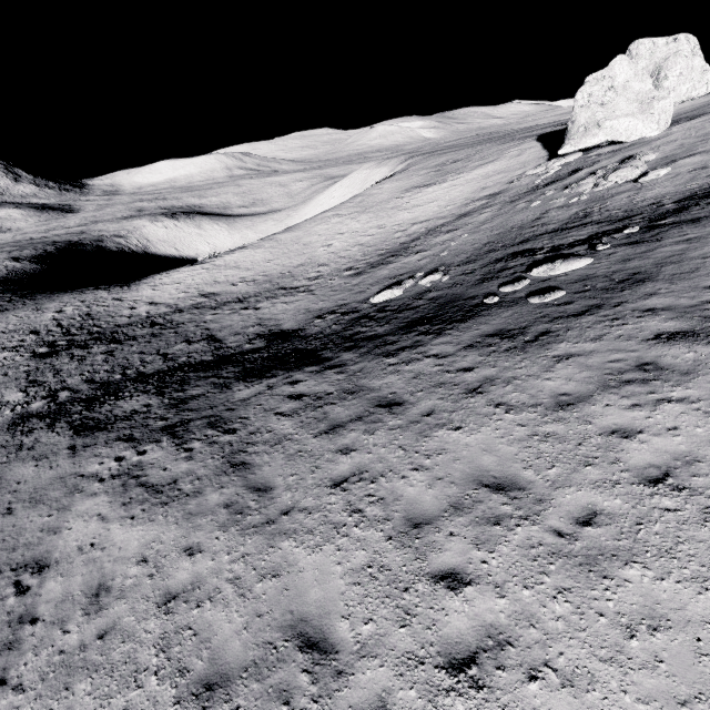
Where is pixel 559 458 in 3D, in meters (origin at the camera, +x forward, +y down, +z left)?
(6.72, 1.96, -3.87)

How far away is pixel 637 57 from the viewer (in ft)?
112

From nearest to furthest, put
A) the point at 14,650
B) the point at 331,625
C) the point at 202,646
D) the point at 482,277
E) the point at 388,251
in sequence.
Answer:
the point at 331,625, the point at 202,646, the point at 14,650, the point at 482,277, the point at 388,251

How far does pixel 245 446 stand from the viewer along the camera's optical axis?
1128 cm

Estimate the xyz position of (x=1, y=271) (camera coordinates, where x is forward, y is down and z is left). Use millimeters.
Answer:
(68375, -16132, 68054)

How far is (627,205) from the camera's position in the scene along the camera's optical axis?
17.2 m

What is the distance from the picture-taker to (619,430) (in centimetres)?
671

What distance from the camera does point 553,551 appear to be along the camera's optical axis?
5.48m

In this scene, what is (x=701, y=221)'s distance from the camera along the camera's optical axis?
507 inches

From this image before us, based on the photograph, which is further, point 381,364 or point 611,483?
point 381,364

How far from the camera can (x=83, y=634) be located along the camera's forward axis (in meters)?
7.33

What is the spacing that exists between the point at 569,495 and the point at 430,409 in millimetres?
3774

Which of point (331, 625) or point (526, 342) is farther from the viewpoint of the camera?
point (526, 342)

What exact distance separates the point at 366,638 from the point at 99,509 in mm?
9699

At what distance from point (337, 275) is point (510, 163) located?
79.9 feet

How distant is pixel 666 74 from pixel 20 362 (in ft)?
198

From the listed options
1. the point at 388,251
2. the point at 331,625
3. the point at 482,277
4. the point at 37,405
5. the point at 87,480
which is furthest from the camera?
the point at 388,251

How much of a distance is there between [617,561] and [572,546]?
1.81ft

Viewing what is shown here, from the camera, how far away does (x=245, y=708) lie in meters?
5.29

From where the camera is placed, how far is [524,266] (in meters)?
15.9

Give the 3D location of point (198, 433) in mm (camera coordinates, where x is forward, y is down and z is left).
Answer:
(13078, 2881, 5783)

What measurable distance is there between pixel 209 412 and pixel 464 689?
1247 cm

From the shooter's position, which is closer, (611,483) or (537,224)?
(611,483)
